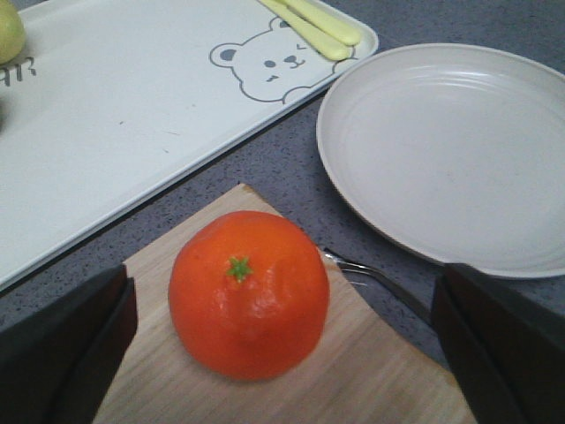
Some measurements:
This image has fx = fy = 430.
the point at (320,246) → the point at (70,109) length (centimeters) = 21.1
true distance the point at (6,178) to the point at (36,77) (centimeters) = 10.3
d(the point at (531,123), the point at (75,99)) (centimeters) = 33.7
the point at (108,62) depth from viewpoint (centimeters) = 35.5
depth offset the point at (36,77) relative to the point at (6,178) (centimeters) = 6.1
the point at (75,99) z-depth (centimeters) = 32.7
the point at (70,109) behind the point at (320,246) (depth) (centimeters) = 6.6
depth reading for the point at (531,123) (centimeters) = 32.1
